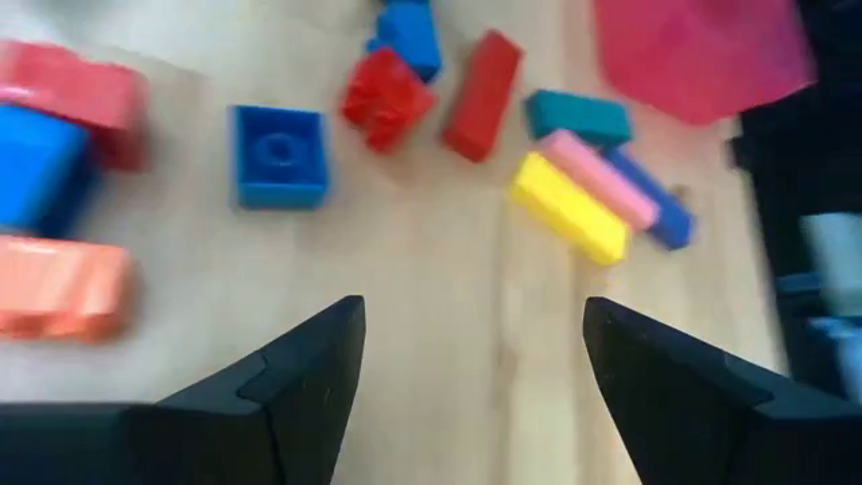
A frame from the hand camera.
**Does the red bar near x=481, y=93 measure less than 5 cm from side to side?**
Yes.

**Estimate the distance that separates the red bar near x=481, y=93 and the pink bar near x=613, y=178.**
Approx. 8 cm.

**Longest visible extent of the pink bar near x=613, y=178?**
Approx. 8 cm.

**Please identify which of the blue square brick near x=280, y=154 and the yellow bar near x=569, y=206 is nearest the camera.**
The blue square brick.

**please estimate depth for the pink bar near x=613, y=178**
Approx. 23 cm.

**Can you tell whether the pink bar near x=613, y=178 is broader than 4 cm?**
No.

